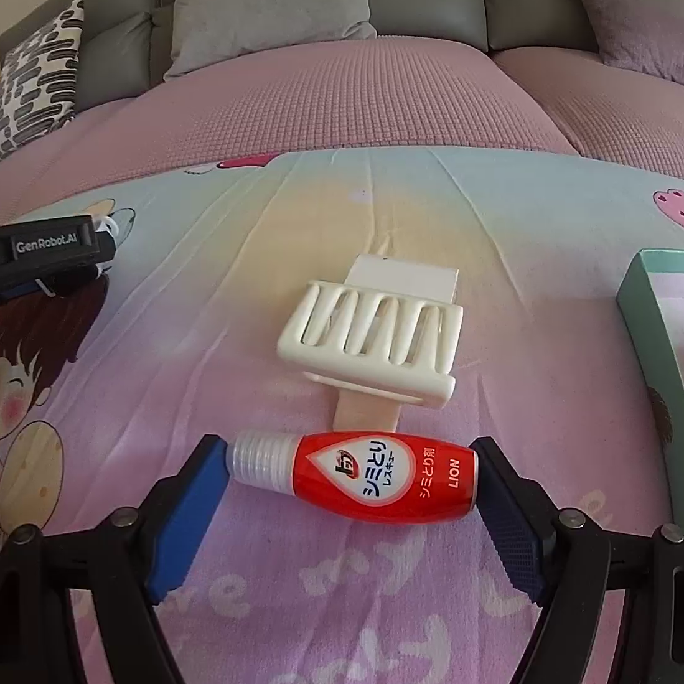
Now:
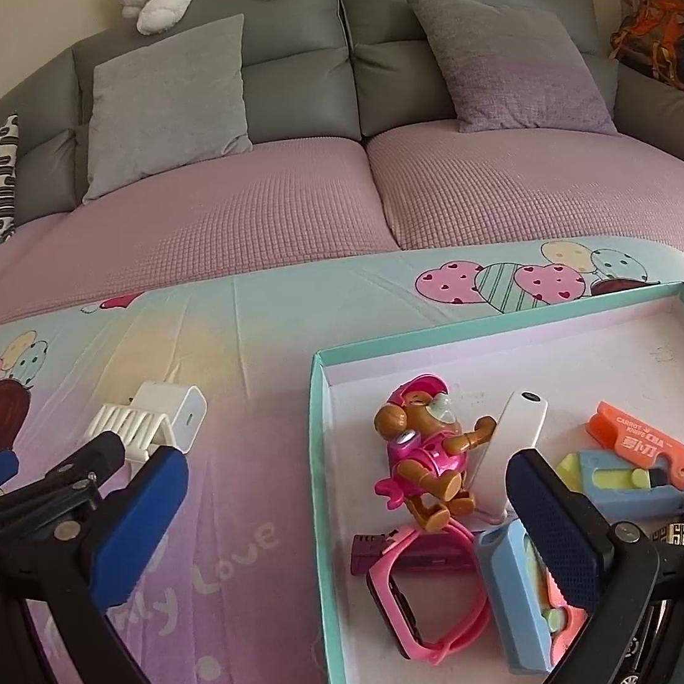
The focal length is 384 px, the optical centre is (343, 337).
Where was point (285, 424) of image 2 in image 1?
[585, 344]
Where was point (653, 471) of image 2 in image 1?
out of view
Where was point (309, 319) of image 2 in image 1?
[560, 211]
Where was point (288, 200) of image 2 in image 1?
[453, 84]
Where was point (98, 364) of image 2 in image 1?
[232, 233]
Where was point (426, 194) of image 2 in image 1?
[602, 114]
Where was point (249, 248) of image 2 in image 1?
[424, 122]
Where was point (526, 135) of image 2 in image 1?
[668, 85]
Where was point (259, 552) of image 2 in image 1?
hidden
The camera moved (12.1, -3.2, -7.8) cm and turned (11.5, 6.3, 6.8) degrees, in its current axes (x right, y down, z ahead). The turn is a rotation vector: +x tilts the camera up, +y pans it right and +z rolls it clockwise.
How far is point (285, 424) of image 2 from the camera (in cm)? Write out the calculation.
In image 1: (585, 344)
Lens distortion: too large to triangulate
Depth by eye ≈ 22.3 cm
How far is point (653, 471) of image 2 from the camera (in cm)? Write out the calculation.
In image 1: out of view, so can't triangulate
Depth by eye ≈ 13.7 cm
